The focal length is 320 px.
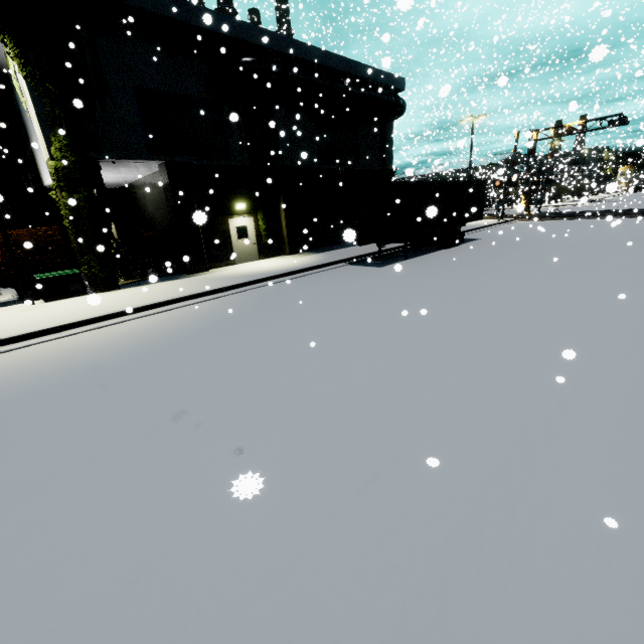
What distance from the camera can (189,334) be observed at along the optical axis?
8055 millimetres

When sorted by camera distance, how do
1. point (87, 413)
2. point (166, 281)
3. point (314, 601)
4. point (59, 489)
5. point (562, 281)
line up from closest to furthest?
point (314, 601)
point (59, 489)
point (87, 413)
point (562, 281)
point (166, 281)

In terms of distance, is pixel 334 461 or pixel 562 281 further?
pixel 562 281

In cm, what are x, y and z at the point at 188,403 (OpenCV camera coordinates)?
(-207, 126, 500)

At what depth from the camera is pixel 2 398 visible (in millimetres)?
5672

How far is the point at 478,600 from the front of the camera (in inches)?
87.9

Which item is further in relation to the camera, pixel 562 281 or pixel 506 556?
pixel 562 281

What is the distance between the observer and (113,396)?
5.39m

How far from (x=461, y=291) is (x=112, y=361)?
932 cm

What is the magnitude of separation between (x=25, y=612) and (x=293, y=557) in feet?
6.58

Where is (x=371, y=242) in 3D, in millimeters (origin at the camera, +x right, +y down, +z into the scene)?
(2499, -4014, 16156)

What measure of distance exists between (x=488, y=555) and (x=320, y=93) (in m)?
20.7

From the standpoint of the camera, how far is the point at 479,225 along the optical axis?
1085 inches

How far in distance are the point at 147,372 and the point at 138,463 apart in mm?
2727

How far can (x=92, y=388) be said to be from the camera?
5730mm

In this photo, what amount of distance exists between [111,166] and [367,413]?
52.0 feet

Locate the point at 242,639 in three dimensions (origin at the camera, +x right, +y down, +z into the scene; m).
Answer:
(-0.53, 2.11, 2.14)

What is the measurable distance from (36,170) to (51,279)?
36.4ft

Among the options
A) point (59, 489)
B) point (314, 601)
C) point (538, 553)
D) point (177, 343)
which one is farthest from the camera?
point (177, 343)

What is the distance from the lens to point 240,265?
677 inches

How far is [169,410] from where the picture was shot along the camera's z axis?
191 inches

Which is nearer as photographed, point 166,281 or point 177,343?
point 177,343

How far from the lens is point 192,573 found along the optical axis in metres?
2.57
